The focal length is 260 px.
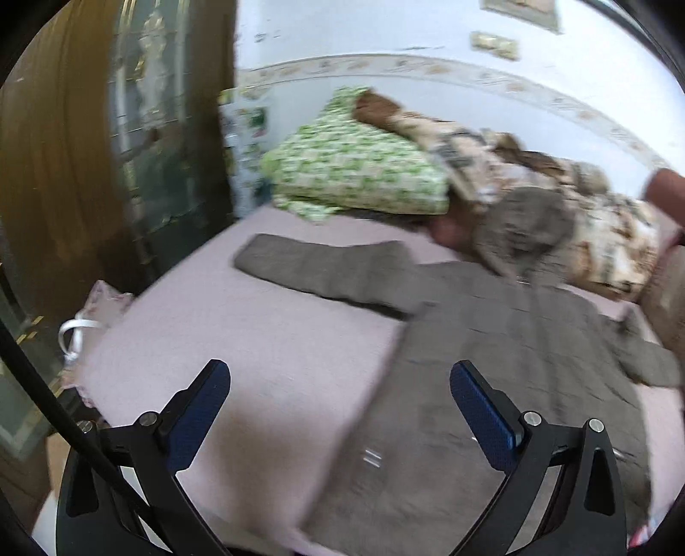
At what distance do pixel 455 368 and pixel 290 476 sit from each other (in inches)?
8.83

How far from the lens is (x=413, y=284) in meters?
0.418

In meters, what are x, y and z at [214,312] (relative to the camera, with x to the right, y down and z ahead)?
(-0.217, 0.046, 0.417)

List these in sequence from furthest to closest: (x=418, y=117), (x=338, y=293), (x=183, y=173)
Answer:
1. (x=183, y=173)
2. (x=418, y=117)
3. (x=338, y=293)

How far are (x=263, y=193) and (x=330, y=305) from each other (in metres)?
0.742

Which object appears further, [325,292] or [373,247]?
[373,247]

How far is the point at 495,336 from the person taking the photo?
355mm

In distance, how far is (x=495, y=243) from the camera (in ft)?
1.730

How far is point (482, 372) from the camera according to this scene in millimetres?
296

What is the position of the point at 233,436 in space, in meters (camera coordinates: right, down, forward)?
(-0.123, 0.173, 0.248)

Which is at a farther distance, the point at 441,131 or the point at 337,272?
the point at 441,131

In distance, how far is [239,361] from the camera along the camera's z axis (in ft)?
1.103

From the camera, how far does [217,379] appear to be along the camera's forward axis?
0.314 ft

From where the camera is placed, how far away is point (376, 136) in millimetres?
626

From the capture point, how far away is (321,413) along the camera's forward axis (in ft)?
0.923

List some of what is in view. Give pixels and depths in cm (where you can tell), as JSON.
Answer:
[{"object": "patterned blanket", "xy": [606, 232]}, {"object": "wooden wardrobe", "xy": [64, 171]}, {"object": "large grey-brown quilted hooded coat", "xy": [505, 368], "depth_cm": 30.1}, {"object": "green checked pillow", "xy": [355, 171], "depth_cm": 62.0}, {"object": "pink bed", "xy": [257, 342], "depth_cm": 36.8}]

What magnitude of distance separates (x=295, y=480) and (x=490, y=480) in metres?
0.203

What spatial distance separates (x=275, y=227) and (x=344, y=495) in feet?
2.077
